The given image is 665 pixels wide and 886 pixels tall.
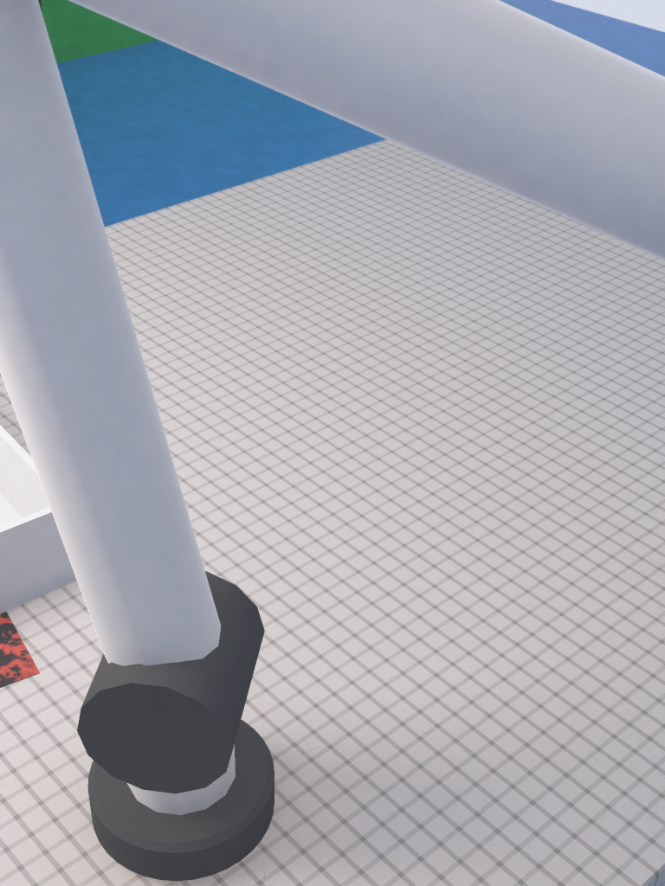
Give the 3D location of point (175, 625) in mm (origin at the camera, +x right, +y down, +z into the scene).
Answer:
(-86, 100, 663)

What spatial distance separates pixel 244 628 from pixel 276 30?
1.218 feet

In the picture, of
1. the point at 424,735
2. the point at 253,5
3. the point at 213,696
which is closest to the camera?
the point at 253,5

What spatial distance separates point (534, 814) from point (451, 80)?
0.50 meters

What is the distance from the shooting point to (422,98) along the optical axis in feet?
1.58

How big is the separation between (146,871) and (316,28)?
50.8 centimetres

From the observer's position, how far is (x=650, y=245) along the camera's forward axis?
0.52 m

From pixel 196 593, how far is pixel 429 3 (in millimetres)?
340

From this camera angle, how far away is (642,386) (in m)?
1.23

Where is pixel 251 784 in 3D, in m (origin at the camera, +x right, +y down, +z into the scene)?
(-0.051, 0.213, 0.761)

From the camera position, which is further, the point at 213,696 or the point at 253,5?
the point at 213,696

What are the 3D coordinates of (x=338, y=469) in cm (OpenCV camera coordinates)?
(0.5, 2.4, 109.9)

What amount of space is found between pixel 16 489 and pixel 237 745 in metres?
0.34

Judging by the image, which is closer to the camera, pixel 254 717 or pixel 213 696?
pixel 213 696

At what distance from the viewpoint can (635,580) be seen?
38.75 inches

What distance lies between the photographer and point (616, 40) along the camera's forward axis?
5027 millimetres

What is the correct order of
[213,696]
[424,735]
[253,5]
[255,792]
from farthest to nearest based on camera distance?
[424,735]
[255,792]
[213,696]
[253,5]

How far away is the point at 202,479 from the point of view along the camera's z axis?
108.1 cm

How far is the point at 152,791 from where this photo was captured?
0.73m

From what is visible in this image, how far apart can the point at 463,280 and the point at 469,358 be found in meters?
0.18

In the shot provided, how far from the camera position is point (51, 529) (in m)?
0.92

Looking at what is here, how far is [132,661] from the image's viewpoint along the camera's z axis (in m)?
0.67
